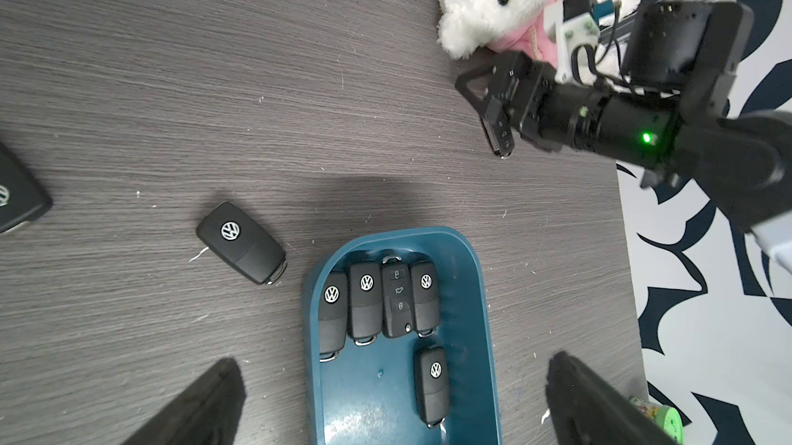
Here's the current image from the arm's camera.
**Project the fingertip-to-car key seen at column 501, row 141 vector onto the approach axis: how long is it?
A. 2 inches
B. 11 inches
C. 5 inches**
B

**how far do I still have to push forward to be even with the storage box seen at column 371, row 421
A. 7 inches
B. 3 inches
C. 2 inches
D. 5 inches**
D

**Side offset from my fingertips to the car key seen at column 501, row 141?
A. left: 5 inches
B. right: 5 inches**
B

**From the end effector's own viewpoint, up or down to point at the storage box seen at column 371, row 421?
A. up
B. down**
B

